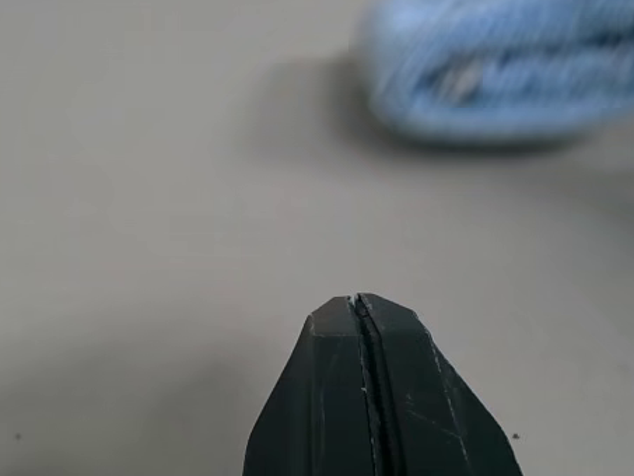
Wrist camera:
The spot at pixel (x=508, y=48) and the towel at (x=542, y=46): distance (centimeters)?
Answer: 1.2 centimeters
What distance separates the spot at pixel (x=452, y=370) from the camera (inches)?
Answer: 2.8 inches
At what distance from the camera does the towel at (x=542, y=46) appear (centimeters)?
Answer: 19.8 centimeters
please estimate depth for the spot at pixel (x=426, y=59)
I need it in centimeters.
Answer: 19.6 centimeters
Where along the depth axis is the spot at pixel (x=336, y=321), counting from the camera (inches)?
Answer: 3.2 inches
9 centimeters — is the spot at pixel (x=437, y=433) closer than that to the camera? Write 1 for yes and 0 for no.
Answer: 1
